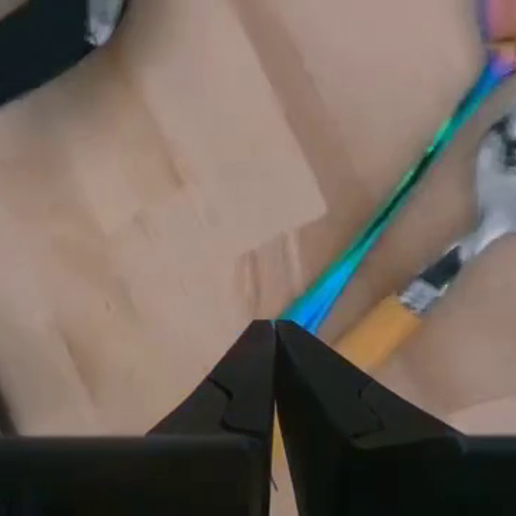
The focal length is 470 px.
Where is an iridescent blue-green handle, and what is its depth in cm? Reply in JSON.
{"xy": [310, 311], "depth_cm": 16.9}
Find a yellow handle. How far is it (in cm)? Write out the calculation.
Pixel: (386, 327)
Edge pixels: (363, 320), (394, 350)
Size in pixels = sqrt((394 - 363)^2 + (350 - 320)^2) = 43 px
Real size: about 1.4 cm
Distance = focal length * real size / size in pixels = 470 * 1.4 / 43 = 15.3 cm
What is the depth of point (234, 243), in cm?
17.8
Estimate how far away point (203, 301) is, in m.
0.187
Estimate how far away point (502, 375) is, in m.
0.149
